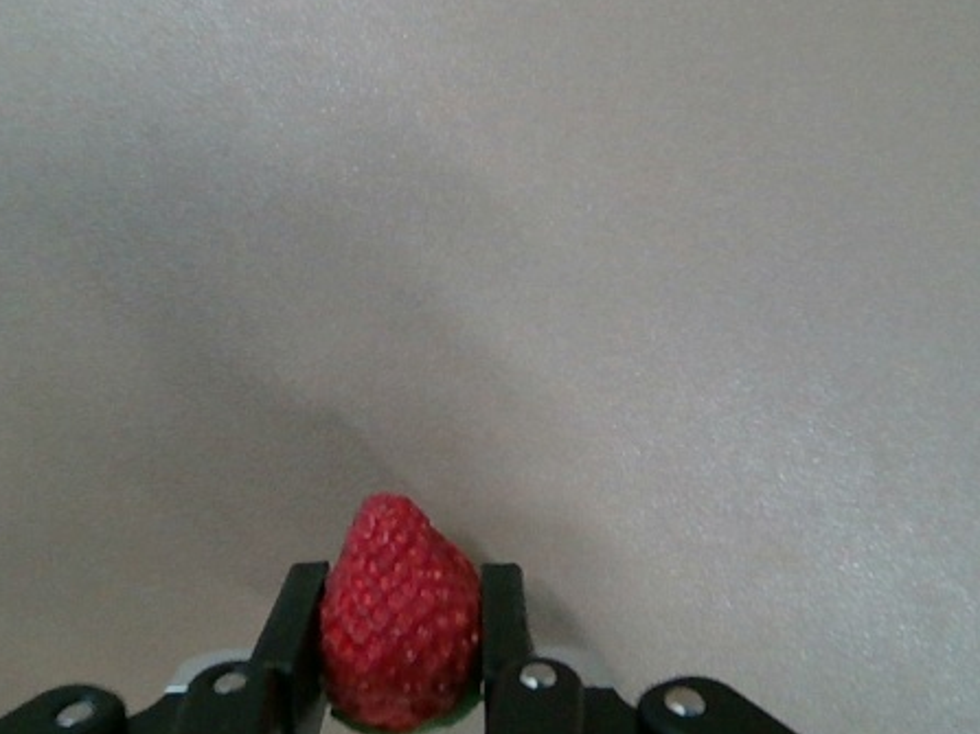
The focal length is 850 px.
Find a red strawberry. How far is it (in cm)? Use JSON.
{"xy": [400, 610], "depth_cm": 13.7}
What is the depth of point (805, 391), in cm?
16.9
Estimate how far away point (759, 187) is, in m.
0.17
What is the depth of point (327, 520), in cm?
17.5
